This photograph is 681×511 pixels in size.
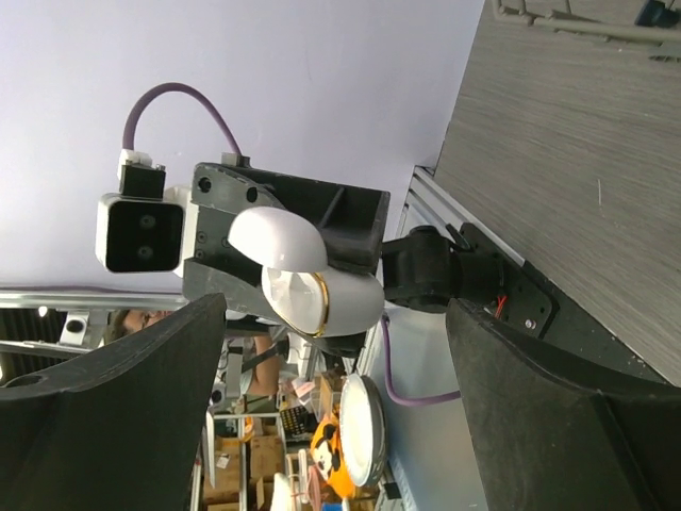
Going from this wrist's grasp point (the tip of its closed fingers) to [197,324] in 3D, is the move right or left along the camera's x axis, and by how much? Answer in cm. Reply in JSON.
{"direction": "left", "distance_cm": 3.9}

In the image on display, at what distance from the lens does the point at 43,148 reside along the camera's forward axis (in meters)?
0.601

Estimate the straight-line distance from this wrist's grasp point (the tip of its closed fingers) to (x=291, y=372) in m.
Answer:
1.461

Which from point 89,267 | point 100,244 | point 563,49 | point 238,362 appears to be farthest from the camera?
point 238,362

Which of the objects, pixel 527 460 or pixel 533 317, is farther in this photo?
pixel 533 317

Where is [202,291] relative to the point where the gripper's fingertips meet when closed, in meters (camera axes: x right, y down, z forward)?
(-0.071, 0.001, 0.070)

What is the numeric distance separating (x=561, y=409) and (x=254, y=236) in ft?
0.302

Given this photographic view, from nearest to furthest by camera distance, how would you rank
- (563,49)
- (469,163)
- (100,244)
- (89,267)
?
(100,244) < (563,49) < (469,163) < (89,267)

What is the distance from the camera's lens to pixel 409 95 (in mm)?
685

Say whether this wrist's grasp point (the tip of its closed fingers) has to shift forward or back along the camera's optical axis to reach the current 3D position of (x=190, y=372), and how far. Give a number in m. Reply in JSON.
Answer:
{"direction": "back", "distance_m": 0.034}

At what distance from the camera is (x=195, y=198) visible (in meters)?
0.214

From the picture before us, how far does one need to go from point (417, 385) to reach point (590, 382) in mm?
664

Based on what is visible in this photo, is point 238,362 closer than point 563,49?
No

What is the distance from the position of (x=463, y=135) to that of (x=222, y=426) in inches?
153.40

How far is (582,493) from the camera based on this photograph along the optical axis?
0.229 ft

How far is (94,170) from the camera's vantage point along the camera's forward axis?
63.4 cm

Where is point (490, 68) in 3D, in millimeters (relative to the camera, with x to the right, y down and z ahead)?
(197, -248, 551)

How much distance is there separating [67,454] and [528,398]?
8.3 centimetres

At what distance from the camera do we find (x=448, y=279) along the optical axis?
0.437 meters

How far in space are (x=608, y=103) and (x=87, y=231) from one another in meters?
0.731

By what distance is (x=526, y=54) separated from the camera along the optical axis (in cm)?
48.2

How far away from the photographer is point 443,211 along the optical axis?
650 mm

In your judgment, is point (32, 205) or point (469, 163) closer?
point (469, 163)

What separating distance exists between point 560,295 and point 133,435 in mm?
420

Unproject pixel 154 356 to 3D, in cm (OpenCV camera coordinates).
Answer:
(-4.2, 2.3, 9.3)

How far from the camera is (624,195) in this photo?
35.2 centimetres

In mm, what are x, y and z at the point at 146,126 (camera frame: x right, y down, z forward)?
(-293, -193, 619)
